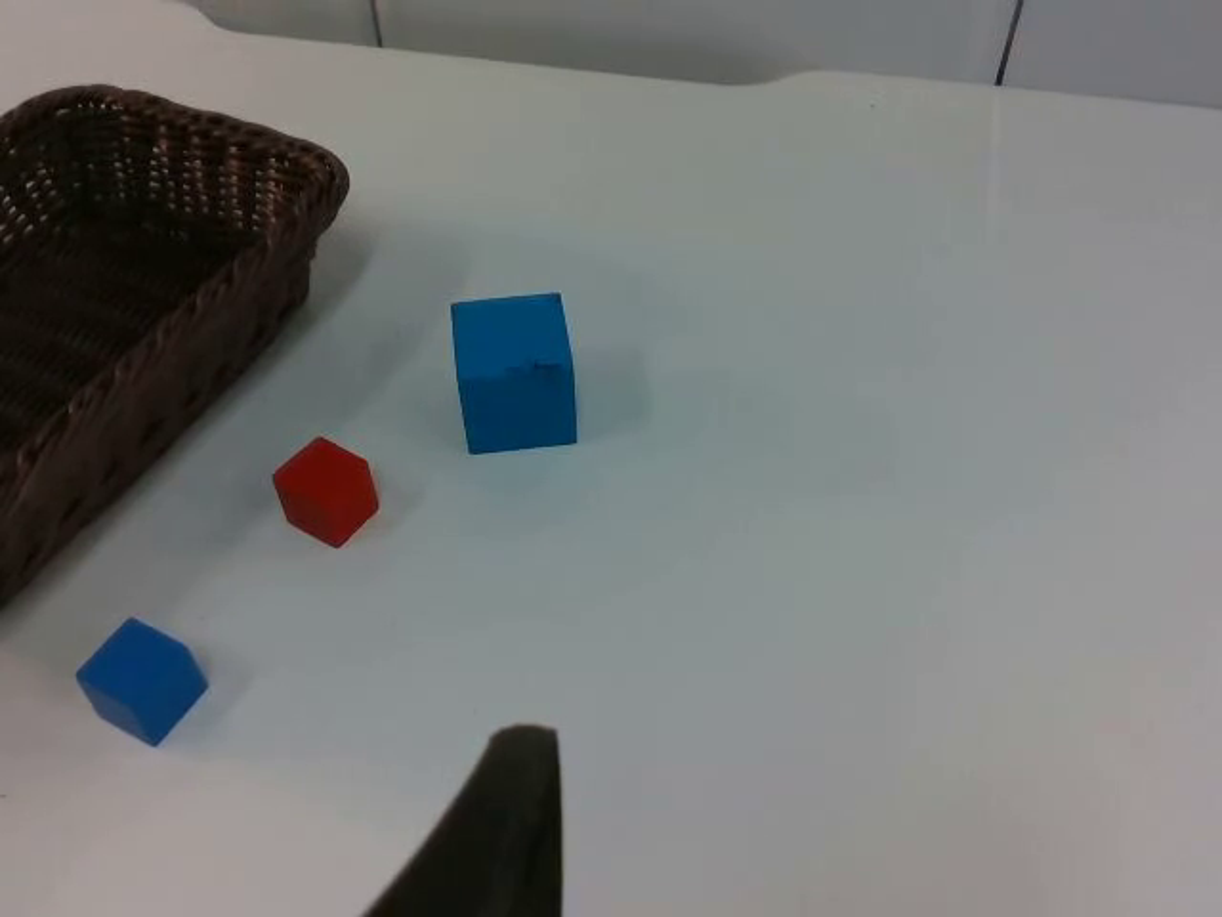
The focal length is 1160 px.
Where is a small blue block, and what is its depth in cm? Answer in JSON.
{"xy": [142, 679], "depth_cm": 41.5}
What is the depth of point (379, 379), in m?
0.55
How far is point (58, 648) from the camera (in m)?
0.45
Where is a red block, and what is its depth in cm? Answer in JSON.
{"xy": [325, 486], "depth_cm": 47.2}
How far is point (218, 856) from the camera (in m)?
0.40
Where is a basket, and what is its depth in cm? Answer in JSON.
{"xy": [163, 224], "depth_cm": 60.6}
